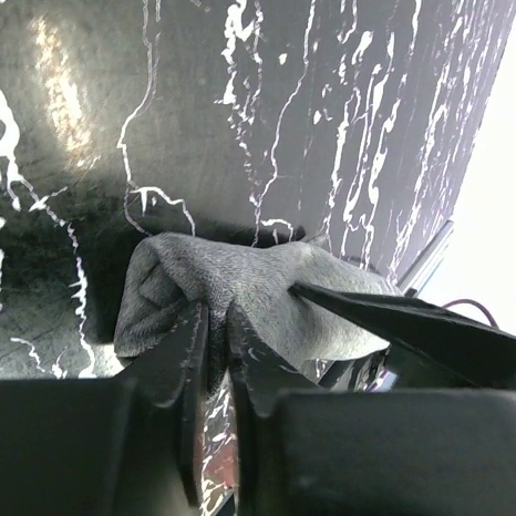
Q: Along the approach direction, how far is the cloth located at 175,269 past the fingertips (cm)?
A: 1
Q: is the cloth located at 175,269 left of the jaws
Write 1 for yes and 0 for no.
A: 1
